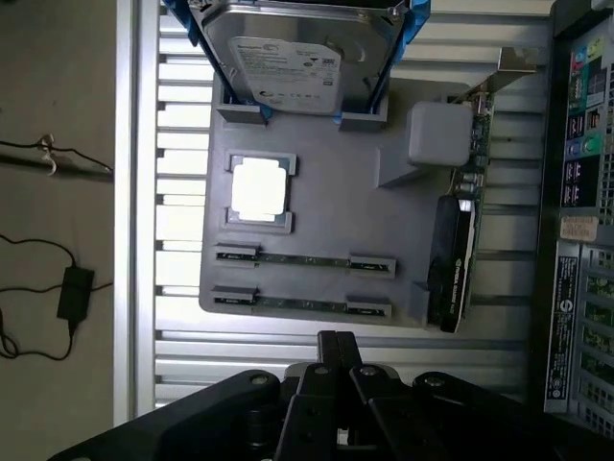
Query: Which one's nearer, the floor at (57, 288) or the square processor at (261, 187)?
(1) the square processor
(2) the floor
Result: (1)
Query: Does the camera see the grey holder at (318, 206) at a greater distance than the silver hard drive at (292, 57)?
(1) Yes
(2) No
Result: (1)
Query: How far from the camera would you say the upright green expansion card at (463, 246) is?
(1) 4.5 in
(2) 9.6 in
Result: (2)
Query: In this image, is the spot at (462, 404) over 5.9 in away from the camera?
(1) No
(2) Yes
Result: (1)
Query: is the camera less than 20 in away from the spot at (54, 351)
(1) No
(2) Yes
Result: (1)
Query: Depth to the spot at (25, 68), please.
(1) 22.1 in
(2) 45.2 in
Result: (2)
Query: From the viewpoint of this shot, is the spot at (50, 75) under 20 in away?
(1) Yes
(2) No
Result: (2)
Query: the depth at the spot at (255, 95)?
(1) 19.3 in
(2) 34.6 in
(3) 10.8 in
Result: (3)
